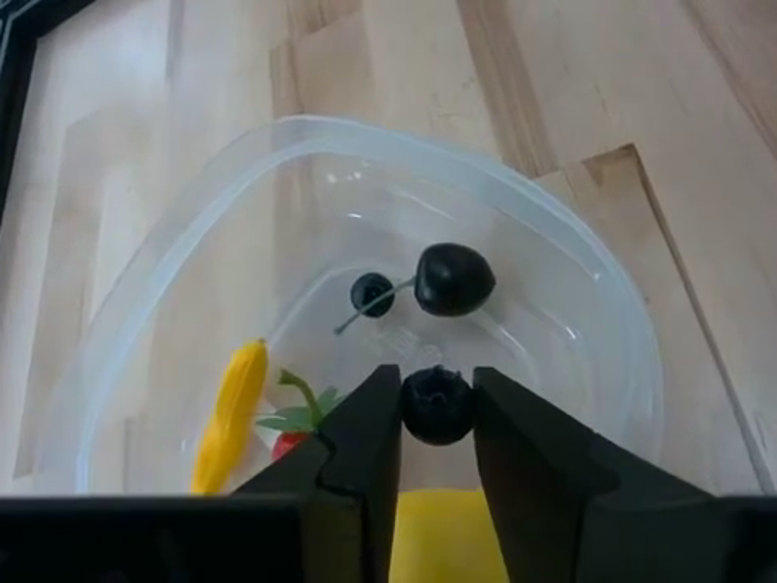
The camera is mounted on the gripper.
Horizontally in the image, which side of the tupperware is the gripper on?
right
in terms of distance from the camera, is the dark stemmed cherry farther or closer than the small round dark berry near (437, 397)?
farther
Can you tell me which way the gripper should slide sideways to line up with the tiny dark berry near (373, 295)?
left
Regarding the picture, is the small round dark berry near (437, 397) down or up from the yellow lemon?
up
compared to the yellow lemon, is the tupperware closer to or farther from the camera?
farther
Which vertical direction in image space decreases the gripper's distance from the tupperware?
up
quick depth q: does the yellow lemon need to go farther from the cam or closer to the cam to get to the tiny dark berry near (373, 295)?
farther
To get to the dark stemmed cherry, does the yellow lemon need to travel up or down in the frame?
up
